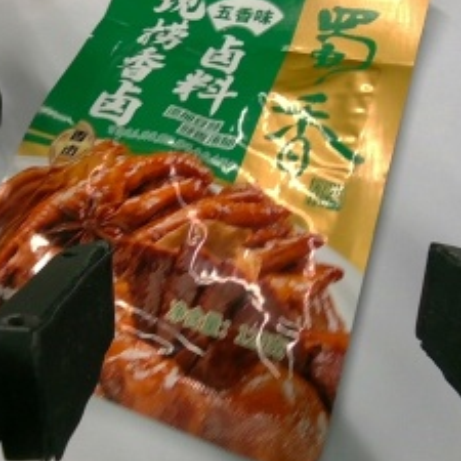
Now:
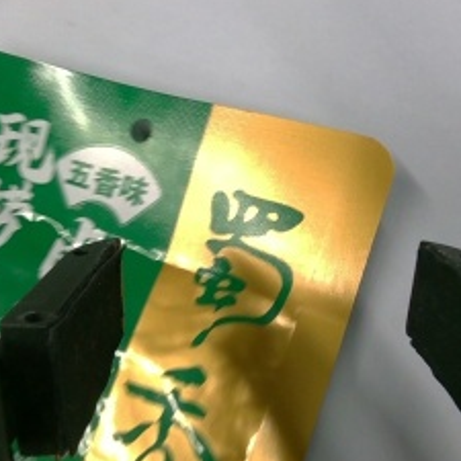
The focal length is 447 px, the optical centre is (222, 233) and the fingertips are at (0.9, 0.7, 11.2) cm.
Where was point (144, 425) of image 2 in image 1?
[287, 127]
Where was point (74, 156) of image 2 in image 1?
[220, 3]
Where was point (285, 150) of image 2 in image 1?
out of view
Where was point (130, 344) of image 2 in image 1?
[271, 89]
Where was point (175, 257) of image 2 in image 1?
[295, 47]
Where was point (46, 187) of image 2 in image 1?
[199, 21]
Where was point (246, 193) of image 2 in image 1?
[342, 7]
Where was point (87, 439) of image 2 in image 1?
[247, 138]
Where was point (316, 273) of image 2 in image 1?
[392, 39]
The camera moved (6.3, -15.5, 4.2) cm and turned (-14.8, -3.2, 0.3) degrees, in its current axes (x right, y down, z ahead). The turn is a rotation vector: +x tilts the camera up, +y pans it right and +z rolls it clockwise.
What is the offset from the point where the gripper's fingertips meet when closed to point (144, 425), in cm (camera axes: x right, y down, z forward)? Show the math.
Same point in image 1: (287, 127)
Lens distortion: small
With the camera's turn undone = (287, 127) rotated by (14.8, 3.2, -0.3) degrees = (320, -9)
Shift in y = -9 - 425 = -434 px
Pixels from centre = -9 - 233 = -242 px
Depth = (focal length * move down - pixels from centre * move ahead) / shift = (447 * (-15.5) - (-242) * 4.2) / (-434) = (-6928.5 - (-1016.4)) / (-434) = -5912.1 / (-434) = 13.6 cm
Right of the camera = (x - centre x) * depth / focal length = (144 - 222) * 13.6 / 447 = -2.4 cm
Down from the camera = (y - centre y) * depth / focal length = (425 - 233) * 13.6 / 447 = 5.8 cm
From the fingertips = (right, down, depth) - fingertips = (-2.4, 5.8, 13.6) - (0.9, 0.7, 11.2) = (-3.3, 5.1, 2.4) cm
Between the fingers? no
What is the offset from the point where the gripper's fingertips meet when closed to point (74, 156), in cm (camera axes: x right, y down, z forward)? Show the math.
Same point in image 1: (220, 3)
Lens distortion: small
With the camera's turn undone = (220, 3) rotated by (14.8, 3.2, -0.3) degrees = (245, -170)
Shift in y = -170 - 156 = -326 px
Pixels from centre = -170 - 233 = -403 px
Depth = (focal length * move down - pixels from centre * move ahead) / shift = (447 * (-15.5) - (-403) * 4.2) / (-326) = (-6928.5 - (-1692.6)) / (-326) = -5235.9 / (-326) = 16.1 cm
Right of the camera = (x - centre x) * depth / focal length = (74 - 222) * 16.1 / 447 = -5.3 cm
Down from the camera = (y - centre y) * depth / focal length = (156 - 233) * 16.1 / 447 = -2.8 cm
From the fingertips = (right, down, depth) - fingertips = (-5.3, -2.8, 16.1) - (0.9, 0.7, 11.2) = (-6.2, -3.5, 4.9) cm
Between the fingers? no
